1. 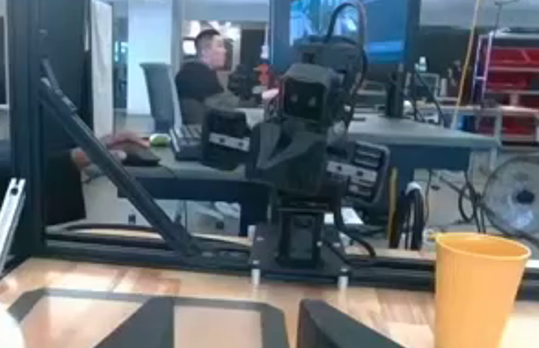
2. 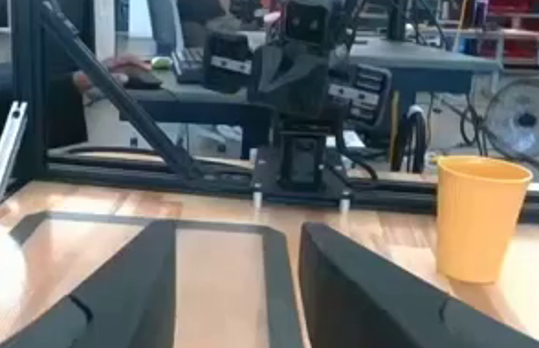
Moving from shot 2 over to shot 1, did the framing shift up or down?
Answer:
up
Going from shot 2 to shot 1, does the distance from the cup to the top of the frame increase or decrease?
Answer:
increase
